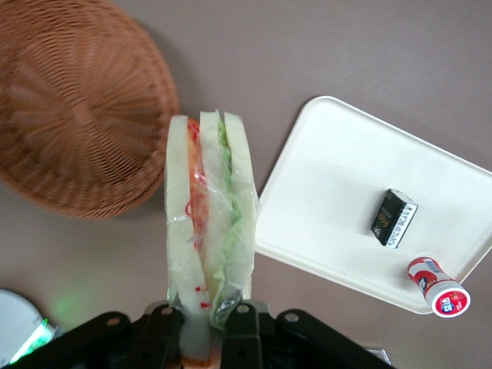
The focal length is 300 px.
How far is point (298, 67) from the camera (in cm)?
40.5
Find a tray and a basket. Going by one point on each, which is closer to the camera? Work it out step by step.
Tray: pixel (330, 191), depth ≈ 46.6 cm
Basket: pixel (73, 115), depth ≈ 42.3 cm
Comparison: 42.3 < 46.6
Answer: basket
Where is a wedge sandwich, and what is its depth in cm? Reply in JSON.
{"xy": [206, 207], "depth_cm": 12.3}
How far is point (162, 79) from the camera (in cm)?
36.4
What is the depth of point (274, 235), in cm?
49.4
